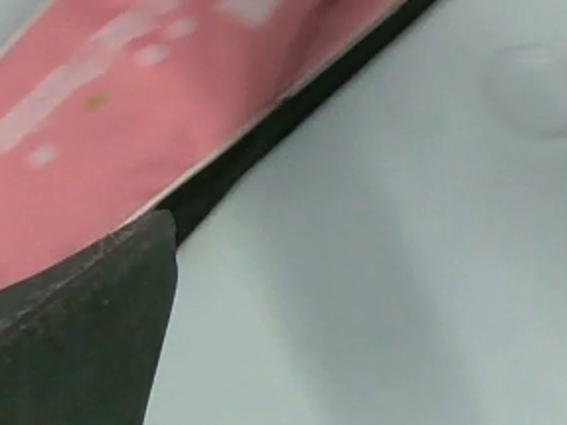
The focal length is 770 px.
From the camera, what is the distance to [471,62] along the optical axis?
18.05 inches

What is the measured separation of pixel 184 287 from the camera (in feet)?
1.29

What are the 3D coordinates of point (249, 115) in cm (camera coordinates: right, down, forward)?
(-1.7, -5.2, 41.7)

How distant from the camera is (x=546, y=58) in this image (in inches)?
18.30

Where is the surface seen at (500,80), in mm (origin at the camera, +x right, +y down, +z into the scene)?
(133, -81, 456)

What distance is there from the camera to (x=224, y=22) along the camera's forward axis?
437 millimetres

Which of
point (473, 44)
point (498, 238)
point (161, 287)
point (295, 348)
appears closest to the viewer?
point (161, 287)

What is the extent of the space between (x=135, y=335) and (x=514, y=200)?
32.9 centimetres

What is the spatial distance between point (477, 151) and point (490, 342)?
0.363 ft

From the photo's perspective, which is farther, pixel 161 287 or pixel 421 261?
pixel 421 261

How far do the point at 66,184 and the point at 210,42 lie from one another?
0.11 m

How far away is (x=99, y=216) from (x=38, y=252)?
0.101ft

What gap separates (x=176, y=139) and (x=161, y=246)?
0.869ft

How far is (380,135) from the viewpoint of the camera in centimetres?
43.5

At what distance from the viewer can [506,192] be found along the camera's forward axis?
1.404 ft

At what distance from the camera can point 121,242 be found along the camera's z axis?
13.4 cm

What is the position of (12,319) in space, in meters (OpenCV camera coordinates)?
(-0.032, 0.013, 0.102)

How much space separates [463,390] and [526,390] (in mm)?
34

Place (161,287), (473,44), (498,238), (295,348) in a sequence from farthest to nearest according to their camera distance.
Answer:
(473,44) → (498,238) → (295,348) → (161,287)

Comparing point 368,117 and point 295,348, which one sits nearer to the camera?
point 295,348

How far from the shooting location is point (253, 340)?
15.26 inches

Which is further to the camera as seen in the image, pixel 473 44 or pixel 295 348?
pixel 473 44

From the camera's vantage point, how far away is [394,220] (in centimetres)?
41.6
